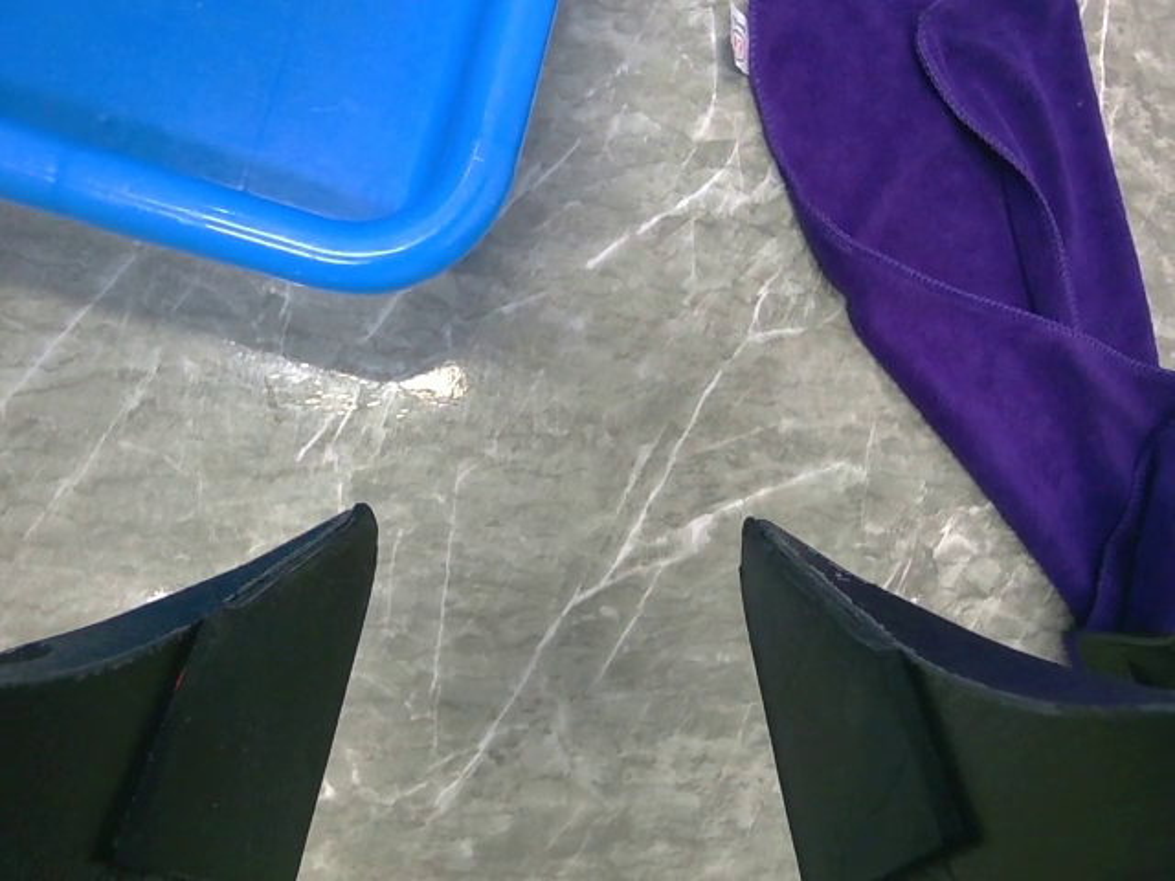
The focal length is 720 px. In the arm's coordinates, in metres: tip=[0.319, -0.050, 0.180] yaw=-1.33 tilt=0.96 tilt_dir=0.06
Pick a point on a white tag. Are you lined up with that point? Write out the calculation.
White tag: at (740, 35)
Spot straight below the gripper: (480, 507)
Error right in the image: about 0.117 m
Error up in the image: about 0.224 m
Image right, in the arm's axes = (cos(yaw), sin(yaw)) = (cos(-1.33), sin(-1.33)) = (0.238, -0.971)
Image up, in the arm's axes = (-sin(yaw), cos(yaw)) = (0.971, 0.238)
Move = error right * image right + error up * image up = 0.117 * (0.238, -0.971) + 0.224 * (0.971, 0.238) = (0.245, -0.060) m
New position = tip + move = (0.319, -0.050) + (0.245, -0.060) = (0.564, -0.110) m
Distance to move = sqrt(0.245^2 + (-0.060)^2) = 0.252 m
Lined up (within 0.02 m)? 0.252 >= 0.02, so no
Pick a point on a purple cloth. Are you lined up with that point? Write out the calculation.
Purple cloth: at (937, 136)
Spot straight below the gripper: (480, 507)
Error right in the image: about 0.223 m
Error up in the image: about 0.187 m
Image right, in the arm's axes = (cos(yaw), sin(yaw)) = (cos(-1.33), sin(-1.33)) = (0.238, -0.971)
Image up, in the arm's axes = (-sin(yaw), cos(yaw)) = (0.971, 0.238)
Move = error right * image right + error up * image up = 0.223 * (0.238, -0.971) + 0.187 * (0.971, 0.238) = (0.235, -0.172) m
New position = tip + move = (0.319, -0.050) + (0.235, -0.172) = (0.554, -0.222) m
Distance to move = sqrt(0.235^2 + (-0.172)^2) = 0.291 m
Lined up (within 0.02 m)? 0.291 >= 0.02, so no
